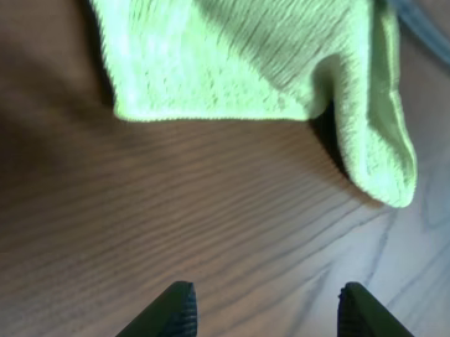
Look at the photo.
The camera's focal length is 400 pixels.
> In gripper-forward terms, how far away is the cloth at (251, 32) from the tips in cm? Digits only.
14
> In the wrist camera, up or down from the end effector centerline, how far is the cloth at (251, 32) in cm? Digits only. Use signs: + is down.
-4
